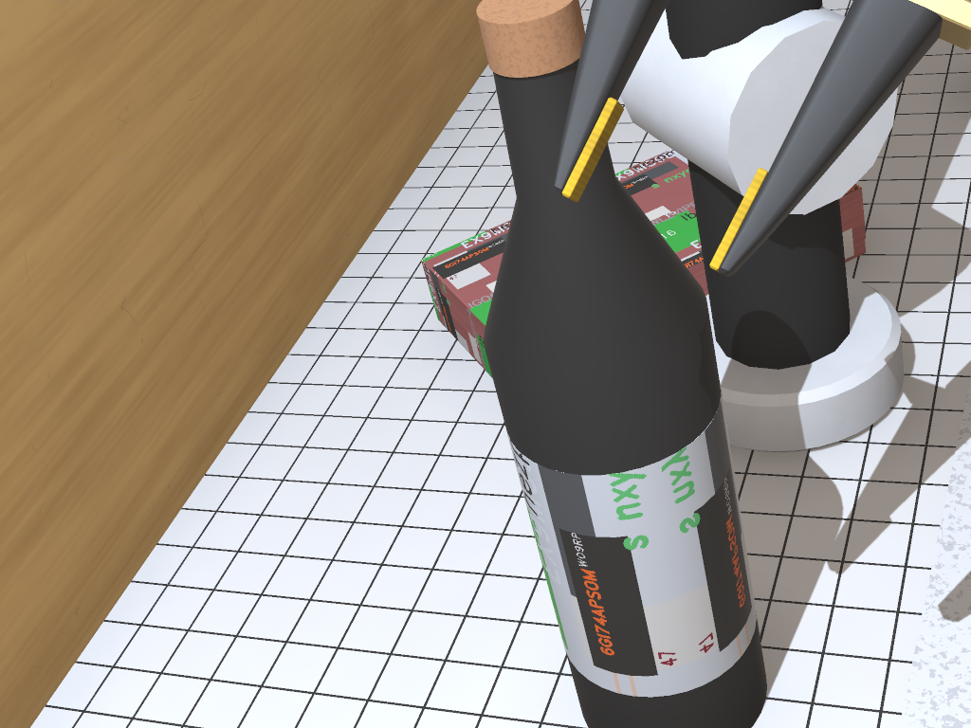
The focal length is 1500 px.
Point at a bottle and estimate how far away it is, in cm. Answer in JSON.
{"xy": [614, 417], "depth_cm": 48.1}
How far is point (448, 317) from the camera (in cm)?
84.2
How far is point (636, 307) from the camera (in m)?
0.47
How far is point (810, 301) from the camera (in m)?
0.69
